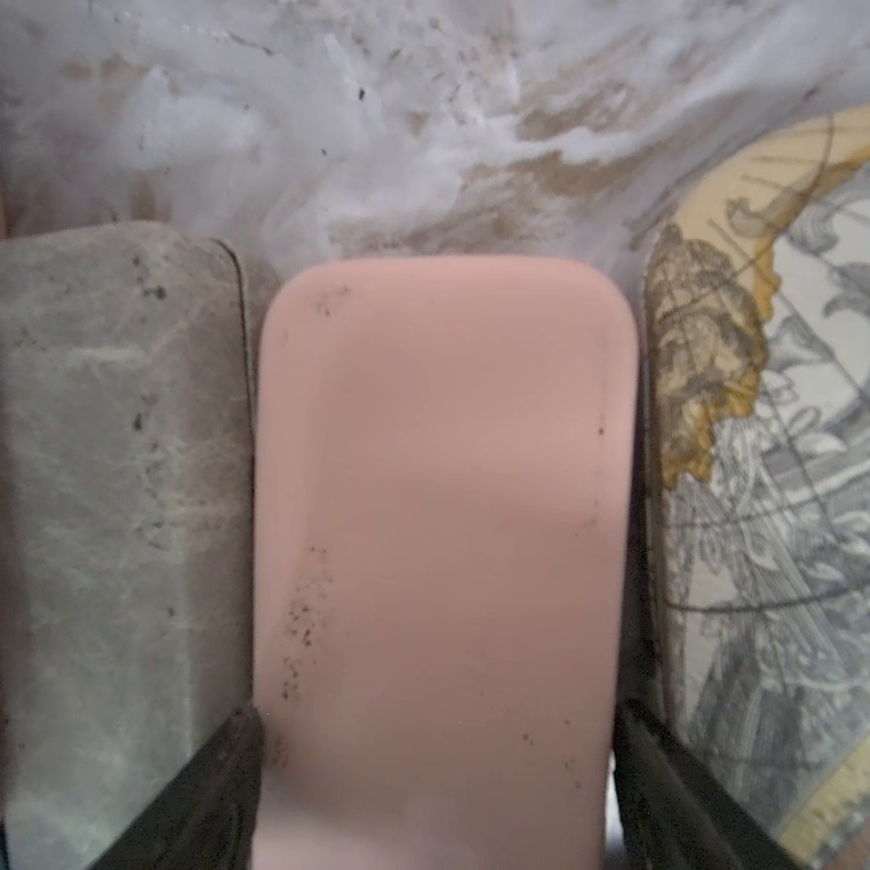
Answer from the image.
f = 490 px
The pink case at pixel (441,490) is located 46 millimetres from the end effector's fingertips.
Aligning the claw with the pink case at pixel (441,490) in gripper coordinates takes 1 millimetre right and 45 millimetres up.
